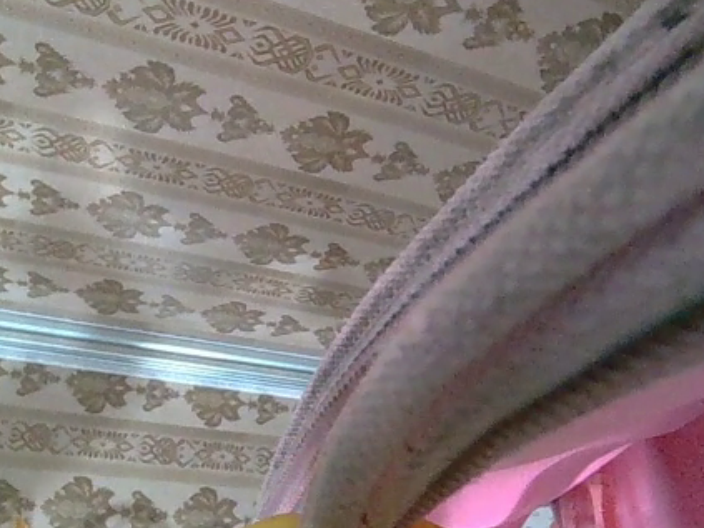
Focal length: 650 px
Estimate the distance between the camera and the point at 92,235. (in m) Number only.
0.598

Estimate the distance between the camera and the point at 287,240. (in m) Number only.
0.621

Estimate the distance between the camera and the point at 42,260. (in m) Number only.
0.621

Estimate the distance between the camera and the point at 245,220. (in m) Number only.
0.595

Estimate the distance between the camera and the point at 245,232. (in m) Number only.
0.608

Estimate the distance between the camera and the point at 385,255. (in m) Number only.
0.650

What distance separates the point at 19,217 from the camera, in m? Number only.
0.568

